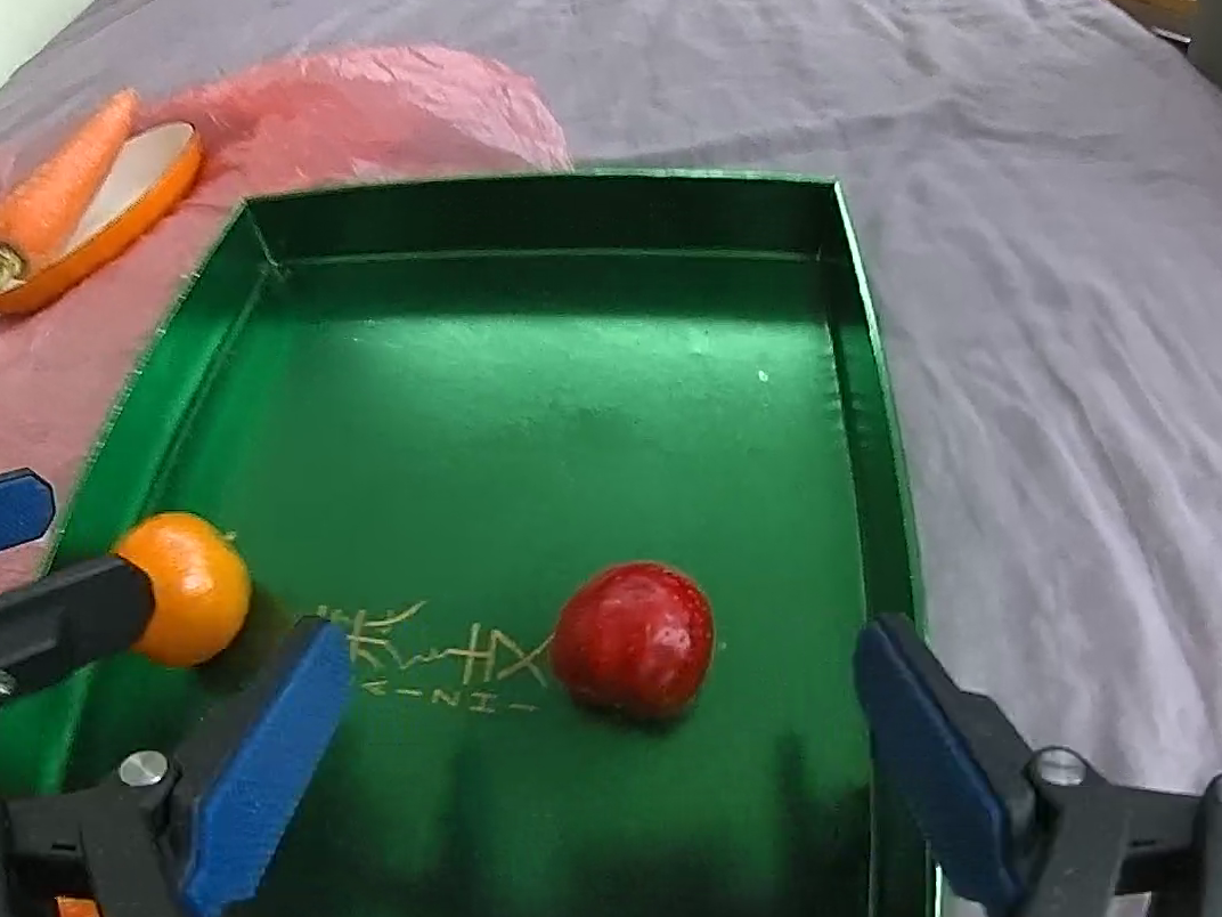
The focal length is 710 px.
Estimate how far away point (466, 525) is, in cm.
18.0
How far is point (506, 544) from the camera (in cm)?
17.5
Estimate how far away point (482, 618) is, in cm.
16.3
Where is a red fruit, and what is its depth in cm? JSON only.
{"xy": [637, 640], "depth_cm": 13.0}
